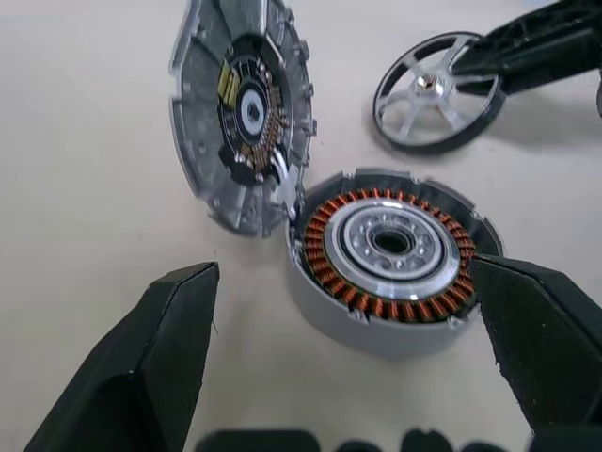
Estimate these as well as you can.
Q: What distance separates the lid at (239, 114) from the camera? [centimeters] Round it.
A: 11 centimetres
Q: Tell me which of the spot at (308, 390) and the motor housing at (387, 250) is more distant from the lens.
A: The motor housing at (387, 250)
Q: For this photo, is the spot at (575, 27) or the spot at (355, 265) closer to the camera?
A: The spot at (355, 265)
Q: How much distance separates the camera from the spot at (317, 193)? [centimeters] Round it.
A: 15 centimetres
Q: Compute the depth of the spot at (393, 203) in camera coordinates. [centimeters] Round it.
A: 15 centimetres
